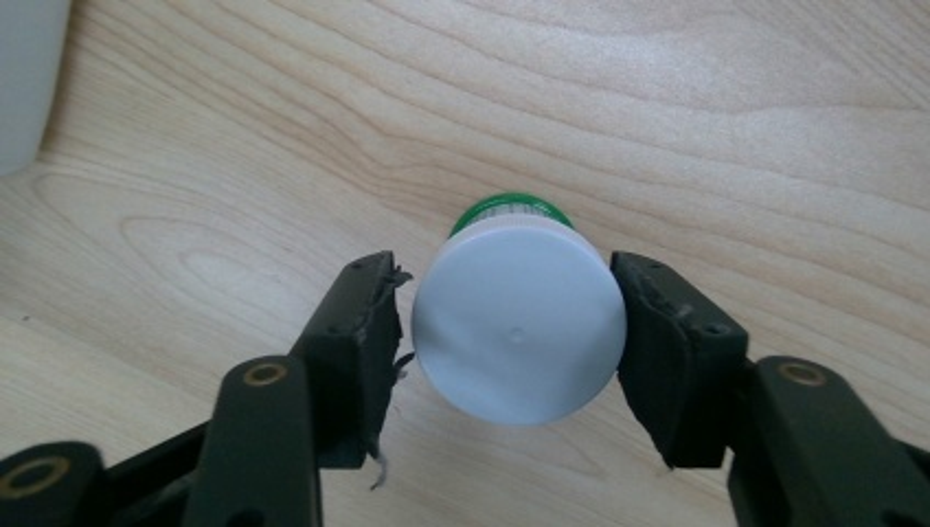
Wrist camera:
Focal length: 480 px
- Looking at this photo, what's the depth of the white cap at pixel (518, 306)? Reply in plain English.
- 8.4 cm or so.
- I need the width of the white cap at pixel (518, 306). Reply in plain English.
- Maybe 3.8 cm.
